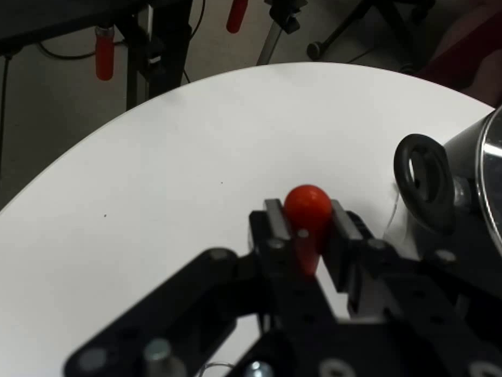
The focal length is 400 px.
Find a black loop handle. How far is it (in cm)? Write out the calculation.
Position in the image: (437, 217)
Edges: (412, 134), (438, 232)
Size in pixels = √((438 - 412)² + (232 - 134)²) = 101 px
True size ≈ 7.9 cm
Depth = focal length × true size / size in pixels = 400 × 7.9 / 101 = 31.3 cm
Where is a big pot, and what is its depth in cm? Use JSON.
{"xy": [478, 231], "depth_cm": 31.4}
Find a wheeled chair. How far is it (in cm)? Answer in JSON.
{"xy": [393, 22], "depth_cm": 158.9}
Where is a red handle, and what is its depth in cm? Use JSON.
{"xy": [308, 203], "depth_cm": 15.6}
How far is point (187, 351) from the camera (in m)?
0.10
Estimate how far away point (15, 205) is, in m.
0.33
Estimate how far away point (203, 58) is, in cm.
140.4
